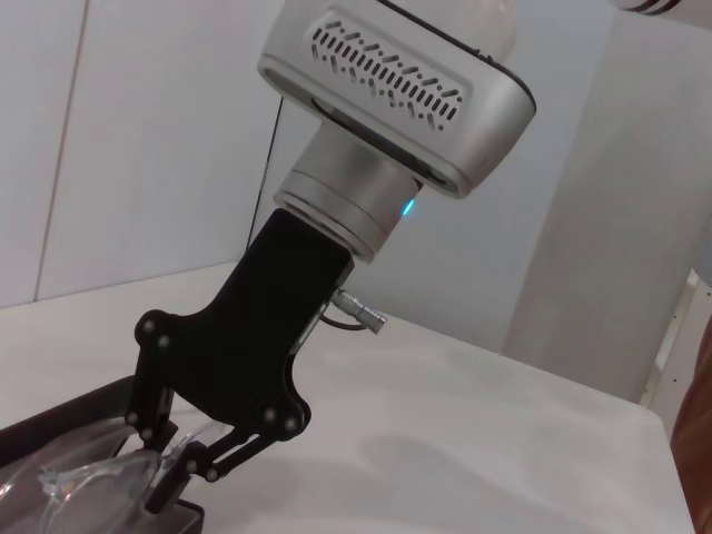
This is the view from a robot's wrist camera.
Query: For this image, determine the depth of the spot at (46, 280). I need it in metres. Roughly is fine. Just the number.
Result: 0.62
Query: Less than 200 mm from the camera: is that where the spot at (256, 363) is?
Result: no
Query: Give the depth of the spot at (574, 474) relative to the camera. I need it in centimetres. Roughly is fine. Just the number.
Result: 59
